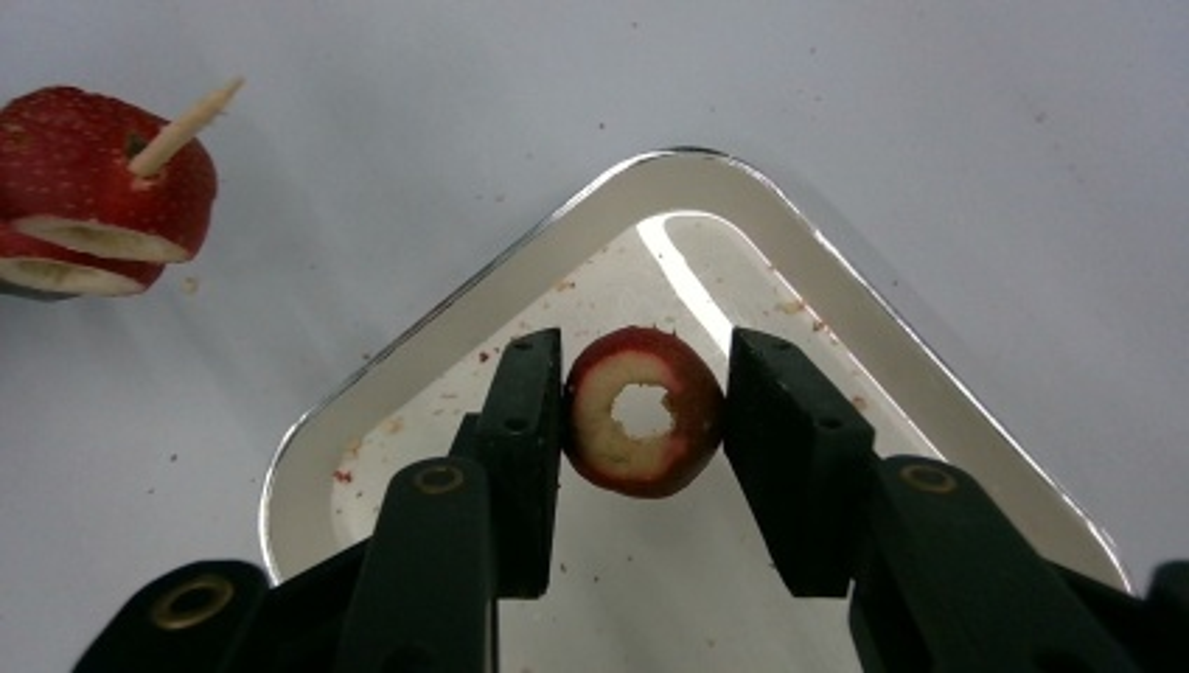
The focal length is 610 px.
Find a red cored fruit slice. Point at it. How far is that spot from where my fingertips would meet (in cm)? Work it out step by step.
Where the fingertips would meet: at (641, 371), depth ≈ 11.2 cm
Red cored fruit slice: at (646, 466), depth ≈ 8.4 cm
Forward = object depth − fingertip depth = 8.4 − 11.2 = -2.8 cm
Right of the fingertips ≈ -0.2 cm
Down from the fingertips ≈ 1.2 cm
Straight-line distance = √(forward² + right² + down²) = √((-2.8)² + (-0.2)² + 1.2²) = 3.1 cm
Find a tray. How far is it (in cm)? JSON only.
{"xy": [680, 248], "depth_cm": 15.8}
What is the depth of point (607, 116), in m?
0.171
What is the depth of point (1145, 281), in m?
0.140
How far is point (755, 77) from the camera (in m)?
0.165
